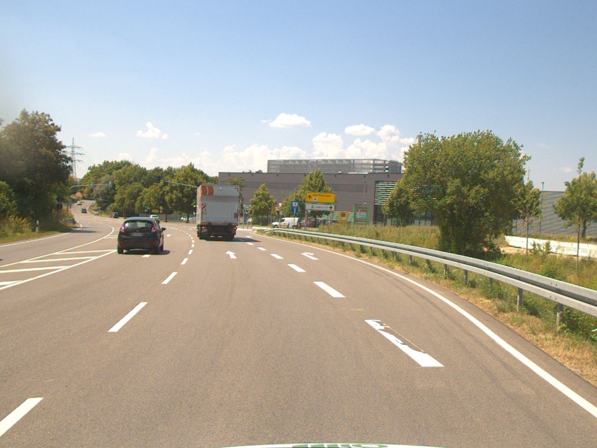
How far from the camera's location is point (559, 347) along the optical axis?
7527 mm

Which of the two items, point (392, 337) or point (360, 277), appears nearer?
point (392, 337)

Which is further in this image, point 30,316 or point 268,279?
point 268,279

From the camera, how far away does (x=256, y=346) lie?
7.38m

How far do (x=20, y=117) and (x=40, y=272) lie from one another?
4504 centimetres

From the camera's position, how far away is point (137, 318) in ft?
30.3

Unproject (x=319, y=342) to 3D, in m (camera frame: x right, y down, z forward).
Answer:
(0.26, 1.44, 7.67)

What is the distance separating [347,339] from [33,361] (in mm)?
3781

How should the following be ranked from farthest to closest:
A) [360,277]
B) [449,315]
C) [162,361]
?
[360,277]
[449,315]
[162,361]

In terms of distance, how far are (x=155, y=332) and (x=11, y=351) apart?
1.81 meters

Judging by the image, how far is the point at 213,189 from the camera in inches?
1563

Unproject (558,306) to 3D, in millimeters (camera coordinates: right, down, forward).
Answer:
(3947, 1191, 9083)

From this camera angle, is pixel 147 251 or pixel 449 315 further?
pixel 147 251

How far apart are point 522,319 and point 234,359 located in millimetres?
5169

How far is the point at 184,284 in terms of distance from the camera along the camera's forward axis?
14.0 metres

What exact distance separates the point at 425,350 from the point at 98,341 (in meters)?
4.03

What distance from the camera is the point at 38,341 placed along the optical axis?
7.55 m

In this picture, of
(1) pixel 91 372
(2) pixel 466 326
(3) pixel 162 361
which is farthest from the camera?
(2) pixel 466 326

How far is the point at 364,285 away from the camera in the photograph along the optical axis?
48.2ft

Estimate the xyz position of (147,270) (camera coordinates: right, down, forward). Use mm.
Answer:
(-4379, 1273, 17596)

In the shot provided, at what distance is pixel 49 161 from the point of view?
56588 millimetres

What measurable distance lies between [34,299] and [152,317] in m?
3.13

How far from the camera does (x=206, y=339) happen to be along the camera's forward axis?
25.5 feet
